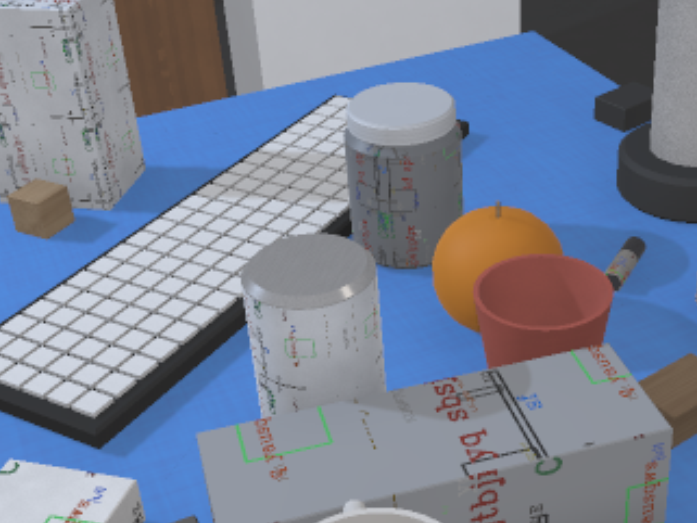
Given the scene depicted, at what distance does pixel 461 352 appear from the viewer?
28.38 inches

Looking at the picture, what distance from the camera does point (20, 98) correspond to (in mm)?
876

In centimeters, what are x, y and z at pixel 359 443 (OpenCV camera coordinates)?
(0.5, 8.4, 55.3)

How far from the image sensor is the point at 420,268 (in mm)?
806

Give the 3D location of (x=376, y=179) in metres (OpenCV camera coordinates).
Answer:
(0.018, -0.053, 0.769)

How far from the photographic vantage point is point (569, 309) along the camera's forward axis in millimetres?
665

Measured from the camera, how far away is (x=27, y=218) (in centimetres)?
87.7

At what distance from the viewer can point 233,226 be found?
841 millimetres

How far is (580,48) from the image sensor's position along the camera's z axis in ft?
9.154

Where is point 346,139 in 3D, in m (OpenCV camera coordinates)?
(-0.001, -0.079, 0.782)

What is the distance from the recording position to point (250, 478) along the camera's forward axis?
539 mm

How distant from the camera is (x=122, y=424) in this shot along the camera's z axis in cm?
68.1
